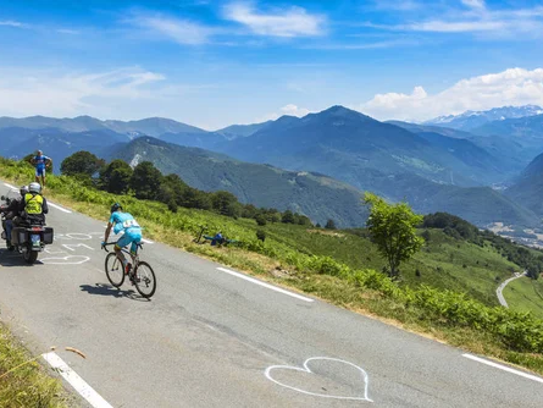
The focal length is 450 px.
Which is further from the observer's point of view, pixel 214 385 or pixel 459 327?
pixel 459 327

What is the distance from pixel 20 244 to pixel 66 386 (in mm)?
6940

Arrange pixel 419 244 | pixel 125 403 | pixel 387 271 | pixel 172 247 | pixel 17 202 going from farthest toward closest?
pixel 387 271, pixel 419 244, pixel 172 247, pixel 17 202, pixel 125 403

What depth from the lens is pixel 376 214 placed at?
45.0 meters

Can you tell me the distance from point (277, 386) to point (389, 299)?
5690 millimetres

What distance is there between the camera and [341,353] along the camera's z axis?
7721mm

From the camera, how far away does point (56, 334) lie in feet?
24.4

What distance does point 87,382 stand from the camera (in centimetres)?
601

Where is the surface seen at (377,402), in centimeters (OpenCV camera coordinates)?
(145, 272, 622)

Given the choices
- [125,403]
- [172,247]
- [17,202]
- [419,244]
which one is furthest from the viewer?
[419,244]

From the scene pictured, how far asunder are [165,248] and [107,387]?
870cm

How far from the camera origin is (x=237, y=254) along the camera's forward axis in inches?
571

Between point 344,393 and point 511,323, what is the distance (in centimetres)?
507

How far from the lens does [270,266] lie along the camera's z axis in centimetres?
1365

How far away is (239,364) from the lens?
6957 millimetres

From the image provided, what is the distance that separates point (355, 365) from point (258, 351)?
160cm

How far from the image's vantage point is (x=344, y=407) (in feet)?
19.7

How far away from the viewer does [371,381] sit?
6823 millimetres

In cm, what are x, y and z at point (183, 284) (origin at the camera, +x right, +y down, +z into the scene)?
(-215, 195, 1089)

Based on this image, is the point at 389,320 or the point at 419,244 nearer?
the point at 389,320

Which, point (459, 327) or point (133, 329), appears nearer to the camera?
point (133, 329)

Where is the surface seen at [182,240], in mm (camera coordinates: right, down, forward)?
(-3172, 1283, 15847)

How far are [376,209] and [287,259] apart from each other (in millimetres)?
32534
